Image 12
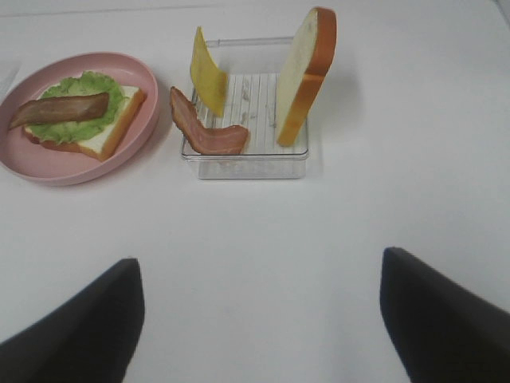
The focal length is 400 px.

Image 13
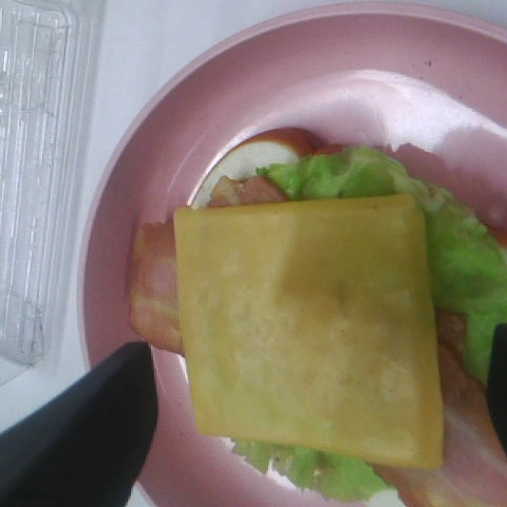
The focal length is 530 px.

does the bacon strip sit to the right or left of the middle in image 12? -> Left.
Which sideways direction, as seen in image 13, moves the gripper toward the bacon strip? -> Right.
